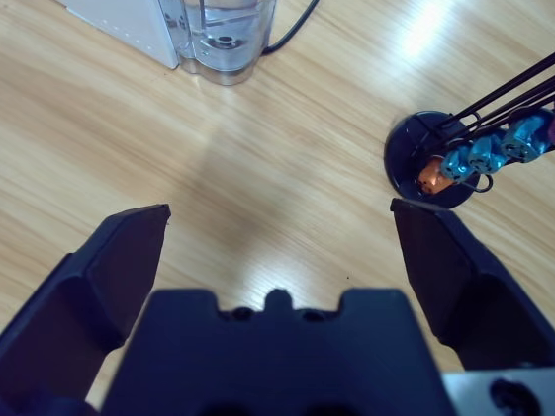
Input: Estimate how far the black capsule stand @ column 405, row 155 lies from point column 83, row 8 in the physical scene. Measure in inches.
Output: Approximately 13.6 inches.
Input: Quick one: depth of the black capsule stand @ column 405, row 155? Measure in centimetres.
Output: I'd say 31.2 centimetres.
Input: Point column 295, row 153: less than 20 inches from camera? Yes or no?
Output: Yes
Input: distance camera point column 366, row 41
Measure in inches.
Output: That's 13.2 inches.
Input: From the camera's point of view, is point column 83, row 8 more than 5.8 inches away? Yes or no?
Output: Yes
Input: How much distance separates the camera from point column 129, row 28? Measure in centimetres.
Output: Looks like 26.9 centimetres.
